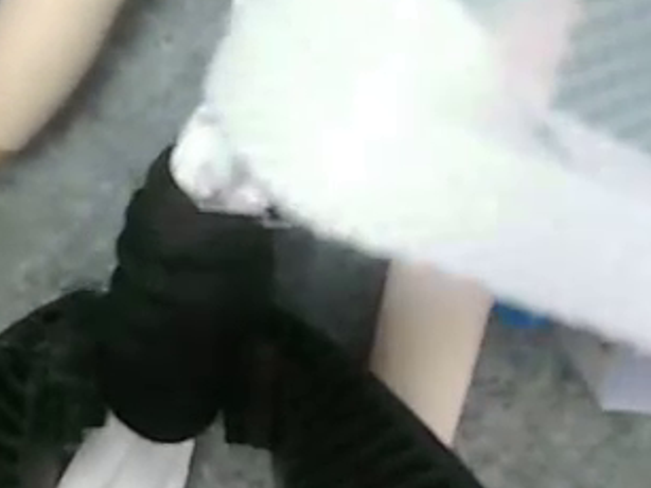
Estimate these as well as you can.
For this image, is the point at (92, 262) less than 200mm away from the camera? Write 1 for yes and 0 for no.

1

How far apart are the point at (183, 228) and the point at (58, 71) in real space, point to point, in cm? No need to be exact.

2cm.

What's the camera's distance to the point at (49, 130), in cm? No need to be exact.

10cm.

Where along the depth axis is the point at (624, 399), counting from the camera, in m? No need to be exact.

0.12m.

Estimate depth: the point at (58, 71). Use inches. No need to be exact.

4in.

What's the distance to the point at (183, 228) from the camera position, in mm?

99mm.

